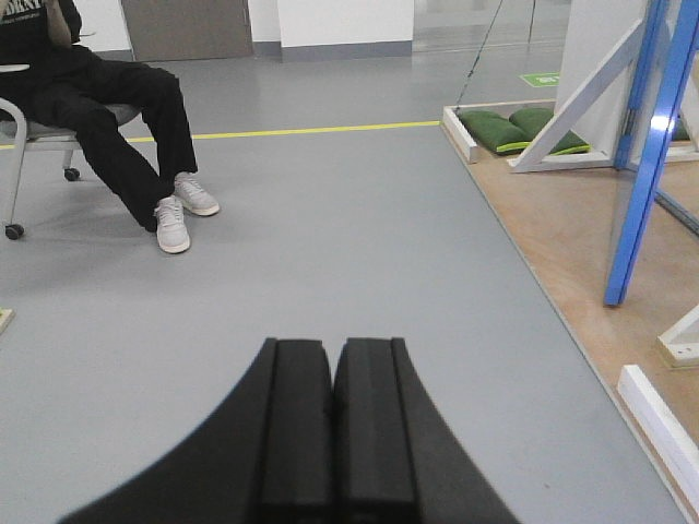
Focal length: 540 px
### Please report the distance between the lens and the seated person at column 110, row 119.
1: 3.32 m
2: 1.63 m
2: 1.63 m

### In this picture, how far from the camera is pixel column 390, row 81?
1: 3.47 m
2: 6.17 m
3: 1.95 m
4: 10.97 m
1: 3.47 m

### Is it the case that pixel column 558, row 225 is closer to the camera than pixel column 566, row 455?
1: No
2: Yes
1: No

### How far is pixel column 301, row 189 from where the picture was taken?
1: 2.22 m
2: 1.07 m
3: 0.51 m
1: 2.22 m

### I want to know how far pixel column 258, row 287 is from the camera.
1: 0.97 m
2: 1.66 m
2: 1.66 m

